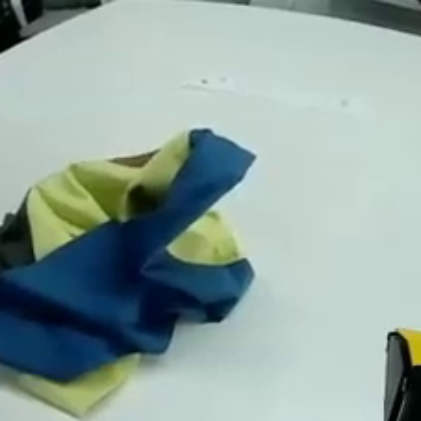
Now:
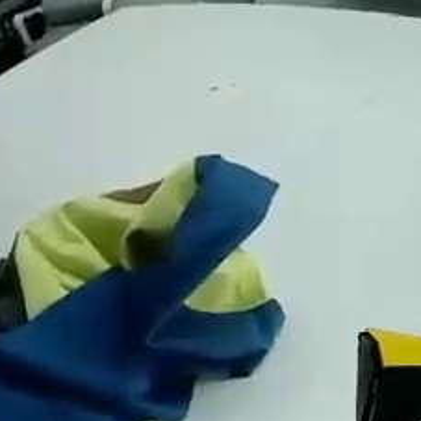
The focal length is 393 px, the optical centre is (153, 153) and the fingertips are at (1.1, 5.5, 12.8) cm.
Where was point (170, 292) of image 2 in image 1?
[163, 231]
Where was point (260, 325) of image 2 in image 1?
[234, 277]
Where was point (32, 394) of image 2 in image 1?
[34, 323]
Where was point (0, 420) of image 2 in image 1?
[4, 346]
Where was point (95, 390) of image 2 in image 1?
[90, 321]
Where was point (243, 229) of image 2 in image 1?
[224, 187]
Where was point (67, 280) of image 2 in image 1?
[71, 229]
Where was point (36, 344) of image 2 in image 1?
[41, 280]
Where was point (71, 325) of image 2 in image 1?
[73, 266]
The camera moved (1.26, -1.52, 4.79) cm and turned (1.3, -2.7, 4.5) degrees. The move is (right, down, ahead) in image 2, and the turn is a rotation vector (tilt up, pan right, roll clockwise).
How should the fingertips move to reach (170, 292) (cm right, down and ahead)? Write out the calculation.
In image 1: (163, 231)
Lens distortion: too large to triangulate
Estimated depth ≈ 17.3 cm
Right of the camera ≈ 0.8 cm
Down from the camera ≈ 6.4 cm
From the fingertips = (right, down, depth) − fingertips = (0.8, 6.4, 17.3) − (1.1, 5.5, 12.8) = (-0.3, 0.9, 4.5) cm
Would closing now pinch that exact spot? no
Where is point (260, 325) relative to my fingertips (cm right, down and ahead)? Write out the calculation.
In image 1: (234, 277)
Lens distortion: too large to triangulate
Estimated depth ≈ 22.7 cm
Right of the camera ≈ 6.9 cm
Down from the camera ≈ 11.0 cm
From the fingertips = (right, down, depth) − fingertips = (6.9, 11.0, 22.7) − (1.1, 5.5, 12.8) = (5.8, 5.5, 9.9) cm
Would closing now pinch that exact spot? no
